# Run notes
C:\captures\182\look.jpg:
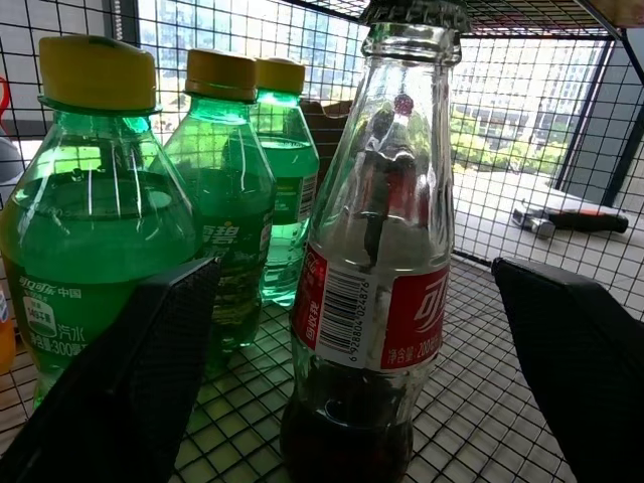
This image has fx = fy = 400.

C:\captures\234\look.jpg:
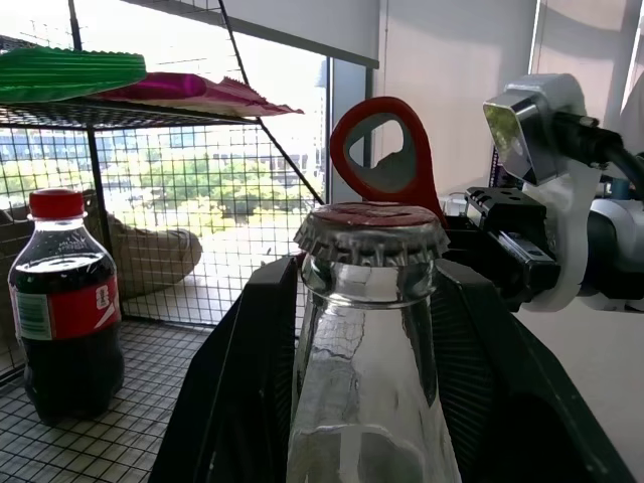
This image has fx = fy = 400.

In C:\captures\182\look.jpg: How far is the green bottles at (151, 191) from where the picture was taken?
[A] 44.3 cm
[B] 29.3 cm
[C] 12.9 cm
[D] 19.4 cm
C
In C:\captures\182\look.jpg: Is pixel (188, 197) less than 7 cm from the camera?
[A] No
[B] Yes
A
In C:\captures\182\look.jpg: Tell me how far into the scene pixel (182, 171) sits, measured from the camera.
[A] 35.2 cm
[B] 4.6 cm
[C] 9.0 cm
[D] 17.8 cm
D
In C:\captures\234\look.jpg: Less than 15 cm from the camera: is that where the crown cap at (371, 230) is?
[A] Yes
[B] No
A
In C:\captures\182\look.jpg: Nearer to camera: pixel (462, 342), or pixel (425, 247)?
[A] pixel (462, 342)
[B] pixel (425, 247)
B
